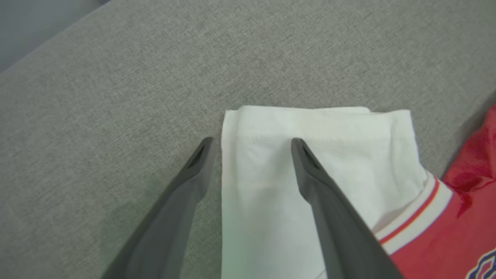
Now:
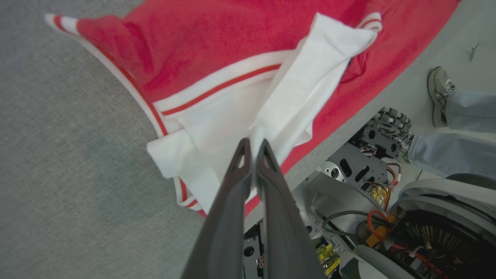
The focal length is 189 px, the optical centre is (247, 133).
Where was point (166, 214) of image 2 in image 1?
out of view
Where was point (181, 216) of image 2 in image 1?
out of view
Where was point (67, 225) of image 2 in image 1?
out of view
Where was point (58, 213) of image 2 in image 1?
out of view
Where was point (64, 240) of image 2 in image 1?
out of view
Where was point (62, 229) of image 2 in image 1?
out of view
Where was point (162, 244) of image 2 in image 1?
out of view
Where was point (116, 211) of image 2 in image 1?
out of view
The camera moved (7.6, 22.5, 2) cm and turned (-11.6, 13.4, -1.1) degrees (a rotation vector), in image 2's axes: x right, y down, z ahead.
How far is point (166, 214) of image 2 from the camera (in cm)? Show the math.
Same point in image 1: out of view, so can't triangulate
Depth by eye ≈ 15.5 cm
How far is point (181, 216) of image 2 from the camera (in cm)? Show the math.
Same point in image 1: out of view, so can't triangulate
Depth by eye ≈ 16.0 cm
